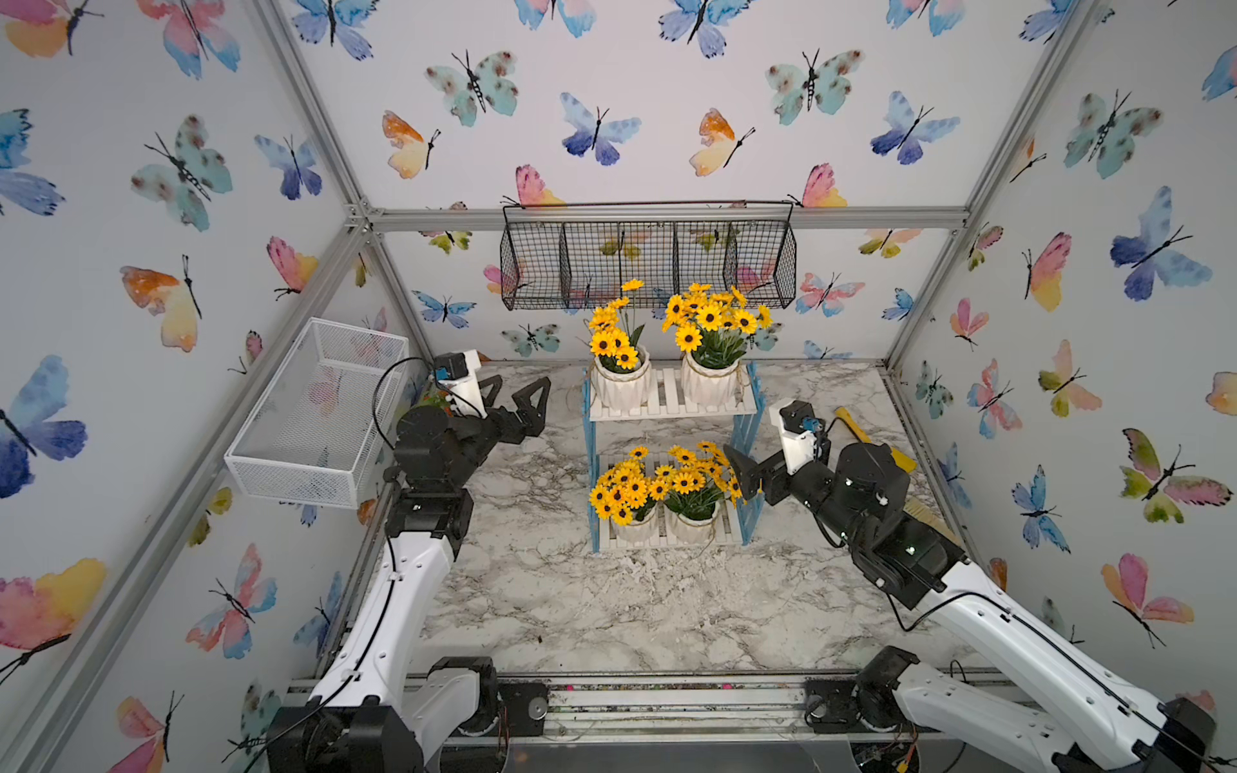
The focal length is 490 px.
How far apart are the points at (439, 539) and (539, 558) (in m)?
0.406
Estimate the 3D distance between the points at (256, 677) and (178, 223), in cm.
63.7
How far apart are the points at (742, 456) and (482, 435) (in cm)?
34.4
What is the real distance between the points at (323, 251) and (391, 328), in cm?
24.6
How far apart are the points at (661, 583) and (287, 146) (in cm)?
96.3
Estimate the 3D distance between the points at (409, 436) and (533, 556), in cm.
45.2
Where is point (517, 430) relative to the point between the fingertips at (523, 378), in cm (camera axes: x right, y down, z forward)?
0.8, 7.6, -6.8
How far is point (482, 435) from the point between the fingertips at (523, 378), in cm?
12.5
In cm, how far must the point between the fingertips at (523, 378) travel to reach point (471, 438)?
13.8
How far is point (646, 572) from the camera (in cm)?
89.5
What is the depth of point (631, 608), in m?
0.858
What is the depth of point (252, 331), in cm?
72.6
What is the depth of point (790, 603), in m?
0.860
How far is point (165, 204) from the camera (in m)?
0.598
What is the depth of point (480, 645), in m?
0.817
